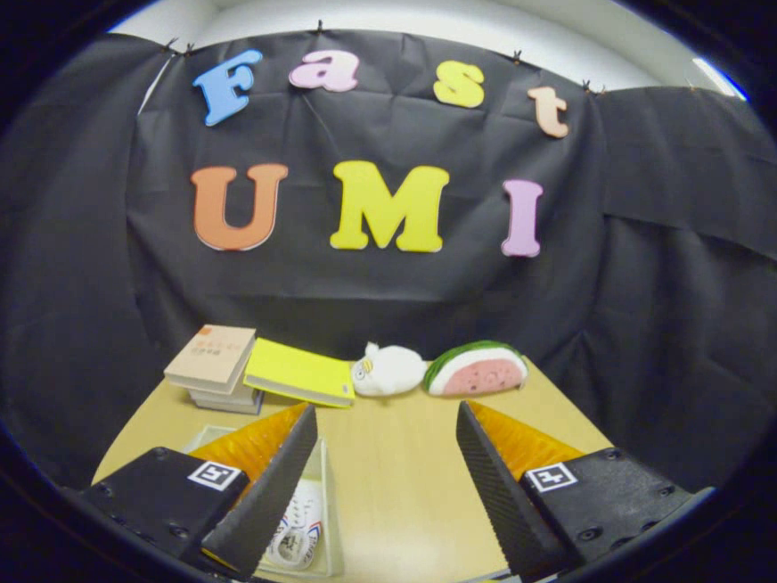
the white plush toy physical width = 0.19m
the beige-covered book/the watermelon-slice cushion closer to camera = the beige-covered book
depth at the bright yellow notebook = 0.61m
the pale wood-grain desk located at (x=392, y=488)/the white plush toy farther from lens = the white plush toy
